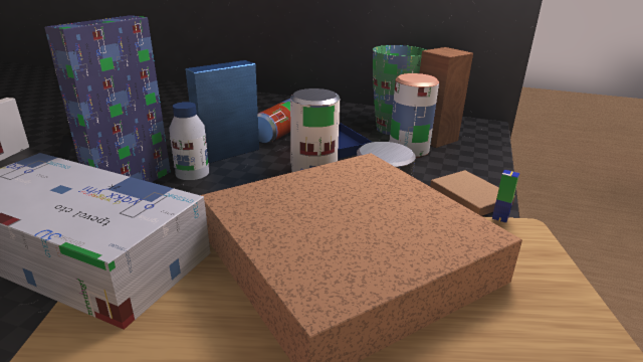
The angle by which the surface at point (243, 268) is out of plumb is 0°.
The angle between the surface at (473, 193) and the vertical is 90°.
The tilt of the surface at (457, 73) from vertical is 0°.
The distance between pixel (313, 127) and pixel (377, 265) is 25 cm.
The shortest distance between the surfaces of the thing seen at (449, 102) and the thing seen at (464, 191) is 11 cm.
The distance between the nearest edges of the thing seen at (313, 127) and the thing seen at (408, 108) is 12 cm.
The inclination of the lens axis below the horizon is 27°.
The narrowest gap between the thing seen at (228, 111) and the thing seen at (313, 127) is 10 cm.
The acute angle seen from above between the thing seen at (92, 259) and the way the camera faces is 66°.
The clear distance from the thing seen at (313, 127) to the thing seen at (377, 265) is 3 cm.
